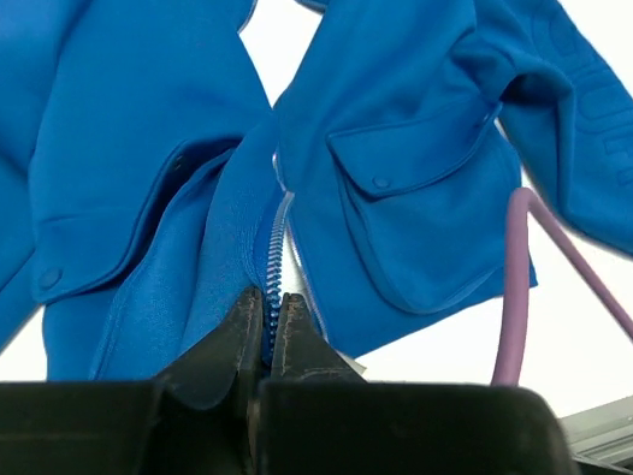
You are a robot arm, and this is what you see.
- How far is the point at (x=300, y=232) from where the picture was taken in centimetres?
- 41.4 cm, roughly.
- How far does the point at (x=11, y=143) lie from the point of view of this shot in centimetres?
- Somewhere near 36.3 cm.
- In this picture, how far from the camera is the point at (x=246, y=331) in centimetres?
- The point at (x=246, y=331) sits about 10.6 cm away.
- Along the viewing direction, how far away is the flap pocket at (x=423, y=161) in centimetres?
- Looks like 44.8 cm.
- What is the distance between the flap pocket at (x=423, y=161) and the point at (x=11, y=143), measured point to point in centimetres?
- 35.2 cm or so.
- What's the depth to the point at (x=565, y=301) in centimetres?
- I'd say 50.9 cm.
